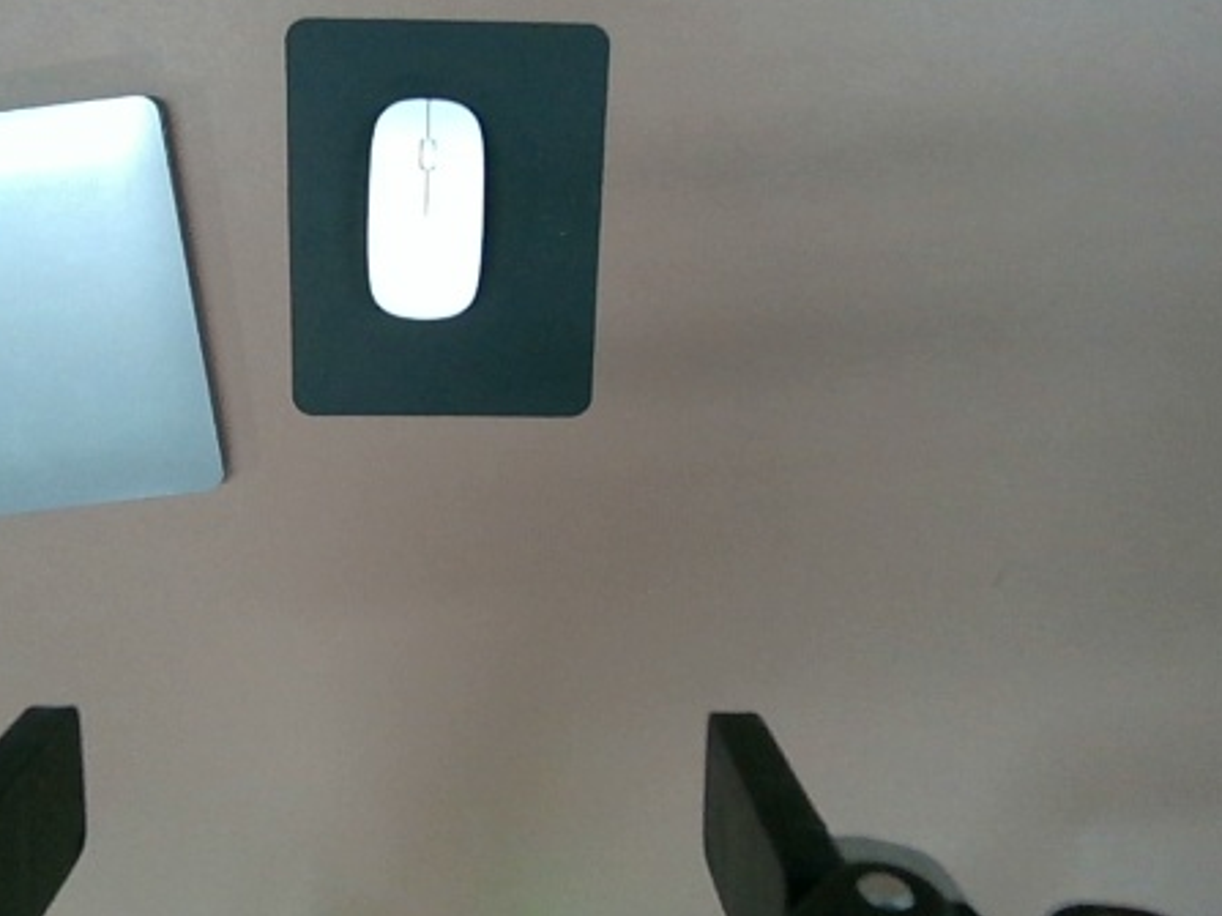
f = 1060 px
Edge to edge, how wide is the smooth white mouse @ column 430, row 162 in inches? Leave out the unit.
2.3

